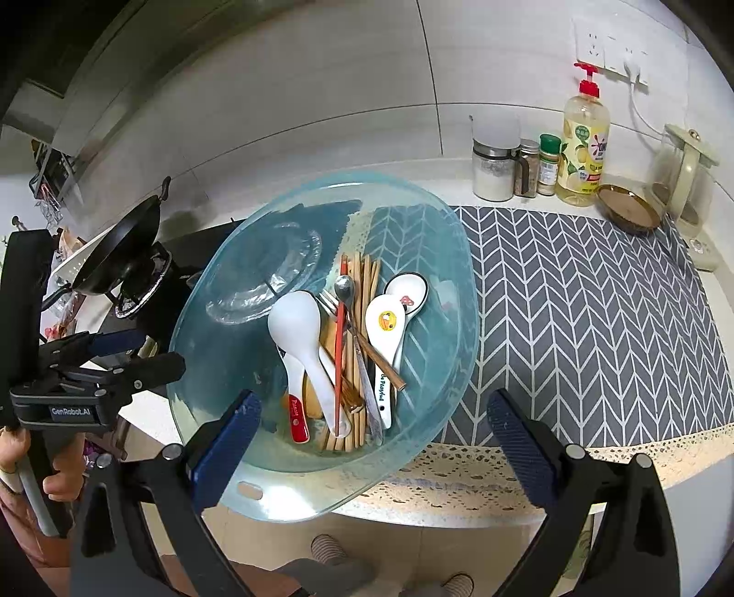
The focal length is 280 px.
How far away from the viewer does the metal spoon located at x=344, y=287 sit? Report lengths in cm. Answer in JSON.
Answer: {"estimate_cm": 30.0}
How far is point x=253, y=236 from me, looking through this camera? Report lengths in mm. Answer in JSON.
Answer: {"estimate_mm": 300}
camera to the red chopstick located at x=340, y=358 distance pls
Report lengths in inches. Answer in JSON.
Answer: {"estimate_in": 10.3}
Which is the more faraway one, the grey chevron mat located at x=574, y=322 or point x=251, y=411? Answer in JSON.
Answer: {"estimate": "grey chevron mat located at x=574, y=322"}
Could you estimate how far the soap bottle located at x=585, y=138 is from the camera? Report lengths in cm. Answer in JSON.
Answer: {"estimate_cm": 28.3}
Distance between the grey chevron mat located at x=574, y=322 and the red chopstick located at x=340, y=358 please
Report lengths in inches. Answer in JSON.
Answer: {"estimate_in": 10.4}
